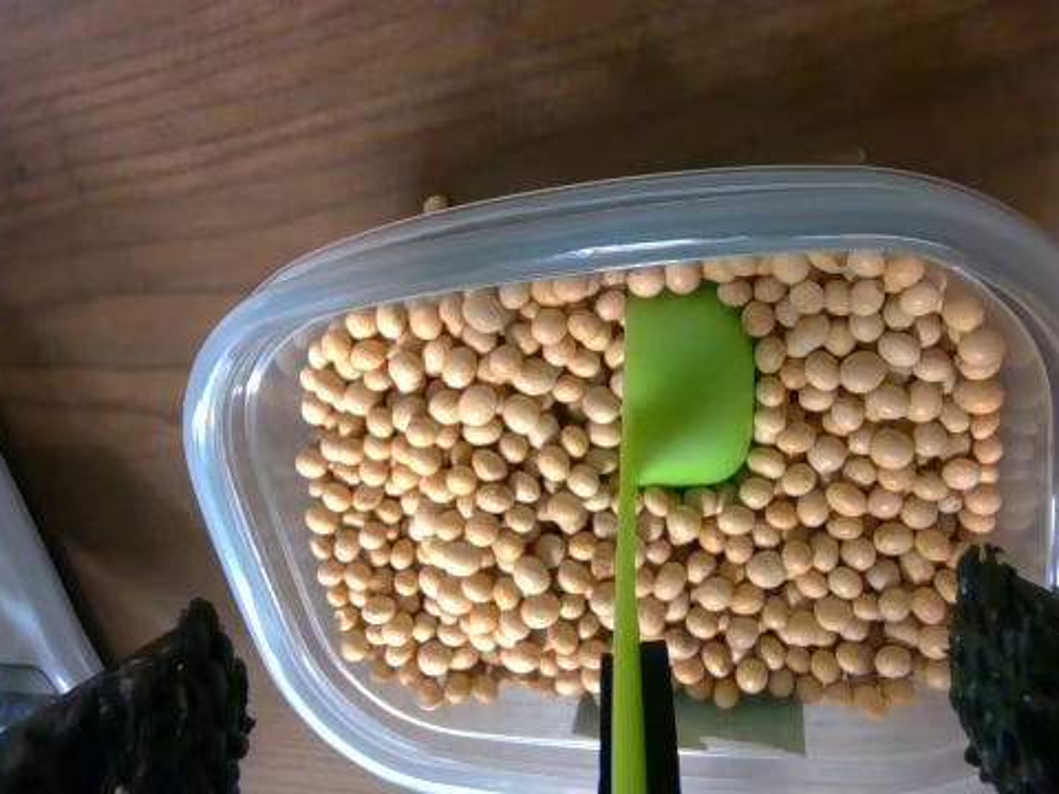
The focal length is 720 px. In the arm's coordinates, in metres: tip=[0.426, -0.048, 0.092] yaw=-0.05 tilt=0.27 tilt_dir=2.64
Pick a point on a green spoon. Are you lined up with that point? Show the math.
Green spoon: at (687, 437)
Going straight down, the gripper lands at: (633, 493)
Error right in the image: about 0.010 m
Error up in the image: about 0.014 m
Image right, in the arm's axes = (cos(yaw), sin(yaw)) = (cos(-0.05), sin(-0.05)) = (0.999, -0.050)
Image up, in the arm's axes = (-sin(yaw), cos(yaw)) = (0.050, 0.999)
Move = error right * image right + error up * image up = 0.010 * (0.999, -0.050) + 0.014 * (0.050, 0.999) = (0.011, 0.013) m
Goal = tip + move = (0.426, -0.048) + (0.011, 0.013) = (0.437, -0.035) m
Length of the move = sqrt(0.011^2 + 0.013^2) = 0.017 m
Lined up (within 0.02 m)? 0.017 < 0.02, so yes
